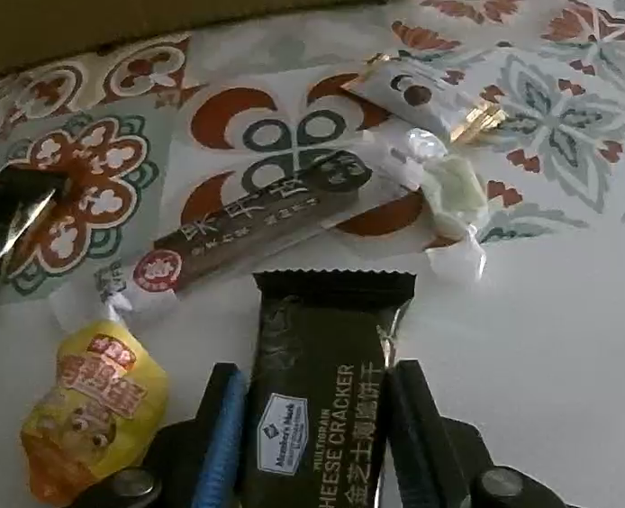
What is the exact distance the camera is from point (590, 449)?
4.52 inches

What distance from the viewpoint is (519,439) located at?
12.0 cm

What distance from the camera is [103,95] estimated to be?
0.225 metres

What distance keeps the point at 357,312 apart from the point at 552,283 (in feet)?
0.186

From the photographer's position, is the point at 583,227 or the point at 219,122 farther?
the point at 219,122

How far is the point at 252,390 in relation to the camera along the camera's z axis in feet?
0.399

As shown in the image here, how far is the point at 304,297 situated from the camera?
0.137 m

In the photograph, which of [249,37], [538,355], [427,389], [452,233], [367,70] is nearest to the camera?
[427,389]

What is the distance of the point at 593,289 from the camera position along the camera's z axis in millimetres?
140

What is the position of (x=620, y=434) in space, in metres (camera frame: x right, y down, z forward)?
(0.074, 0.045, 0.115)

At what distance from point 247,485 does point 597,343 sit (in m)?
0.094

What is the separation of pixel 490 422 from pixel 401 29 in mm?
174

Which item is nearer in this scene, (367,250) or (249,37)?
(367,250)

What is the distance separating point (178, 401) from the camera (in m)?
0.135

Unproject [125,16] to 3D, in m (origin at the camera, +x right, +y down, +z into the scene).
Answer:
(-0.089, -0.111, 0.235)

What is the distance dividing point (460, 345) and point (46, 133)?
0.611 feet

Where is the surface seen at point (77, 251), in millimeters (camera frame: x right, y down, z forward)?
(-77, 0, 172)

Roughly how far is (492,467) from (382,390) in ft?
0.140

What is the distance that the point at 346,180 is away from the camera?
154 millimetres

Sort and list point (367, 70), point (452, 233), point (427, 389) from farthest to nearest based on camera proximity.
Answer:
point (367, 70) → point (452, 233) → point (427, 389)

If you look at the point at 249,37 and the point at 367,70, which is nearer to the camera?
the point at 367,70

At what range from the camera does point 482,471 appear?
0.077 meters

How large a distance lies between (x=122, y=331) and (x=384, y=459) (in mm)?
71
